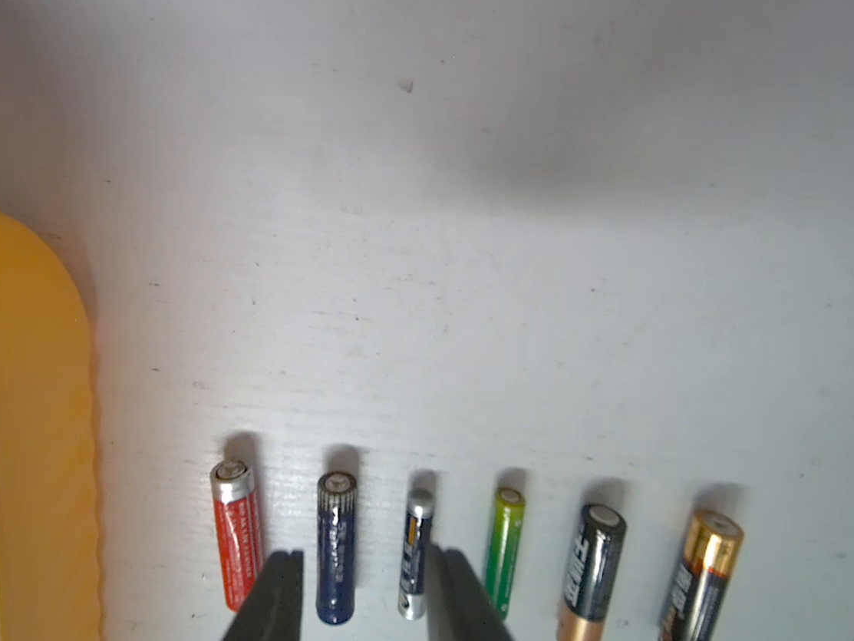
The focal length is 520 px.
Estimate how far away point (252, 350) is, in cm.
16.8
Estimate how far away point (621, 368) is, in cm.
16.4
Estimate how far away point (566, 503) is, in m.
0.17
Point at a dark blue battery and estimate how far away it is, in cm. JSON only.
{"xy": [339, 486], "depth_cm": 16.8}
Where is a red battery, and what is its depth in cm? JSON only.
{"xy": [232, 480], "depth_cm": 16.6}
